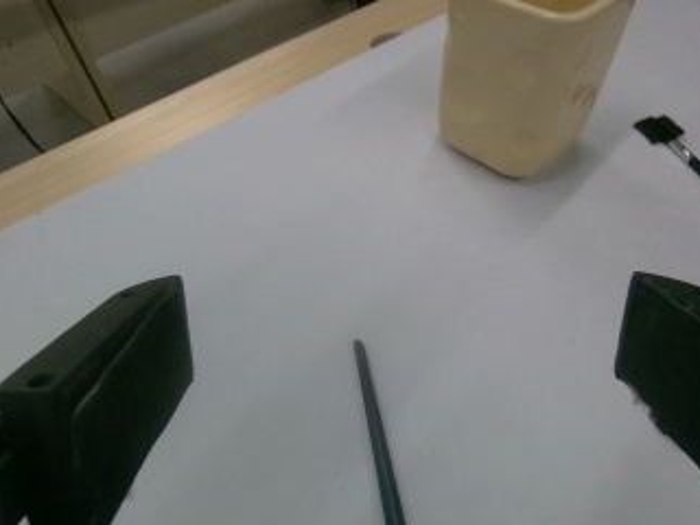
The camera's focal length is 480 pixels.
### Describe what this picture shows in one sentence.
Two dark gripper fingers frame a slim dark stick on a white surface, with a cream-coloured cup and a black-tipped brush farther back.

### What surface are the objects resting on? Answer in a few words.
A flat white surface

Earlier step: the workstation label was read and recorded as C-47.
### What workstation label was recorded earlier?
The recorded workstation label was C-47.

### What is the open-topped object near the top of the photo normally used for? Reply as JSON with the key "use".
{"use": "holding things"}

### How far away does the surface at [539, 451] sit from the point where this was shot?
~208 millimeters

